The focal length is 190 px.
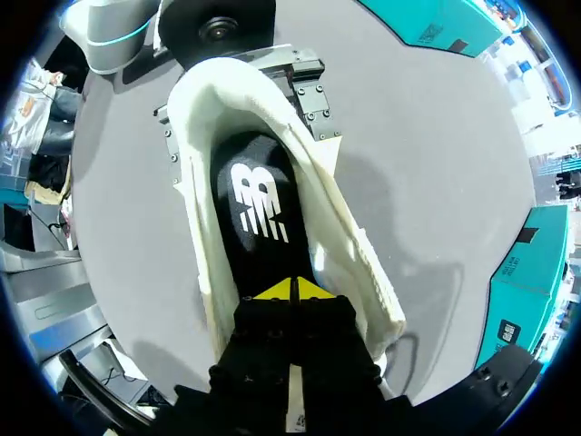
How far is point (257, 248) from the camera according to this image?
0.121 metres

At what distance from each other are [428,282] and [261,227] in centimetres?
19.7

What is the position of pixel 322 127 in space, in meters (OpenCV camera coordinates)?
(0.021, -0.056, 0.122)

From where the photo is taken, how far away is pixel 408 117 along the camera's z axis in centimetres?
17.4

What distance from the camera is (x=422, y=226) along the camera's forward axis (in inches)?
6.77

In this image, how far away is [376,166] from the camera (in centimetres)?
17.2

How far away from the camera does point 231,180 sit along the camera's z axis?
11.8cm

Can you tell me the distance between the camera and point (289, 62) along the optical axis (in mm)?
104

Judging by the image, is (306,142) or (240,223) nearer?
(306,142)

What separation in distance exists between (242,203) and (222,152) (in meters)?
0.036

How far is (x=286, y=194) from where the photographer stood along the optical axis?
4.82 inches

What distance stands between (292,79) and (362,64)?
0.131 meters

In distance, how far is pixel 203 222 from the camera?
0.273ft

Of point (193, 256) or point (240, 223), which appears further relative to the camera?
point (193, 256)

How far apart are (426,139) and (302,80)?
0.517 feet

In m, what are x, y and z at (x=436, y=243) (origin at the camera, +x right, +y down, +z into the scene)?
(0.163, 0.039, 0.172)

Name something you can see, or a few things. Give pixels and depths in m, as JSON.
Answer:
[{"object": "insole", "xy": [260, 205], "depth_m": 0.121}]

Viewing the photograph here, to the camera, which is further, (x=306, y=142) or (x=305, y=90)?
(x=305, y=90)
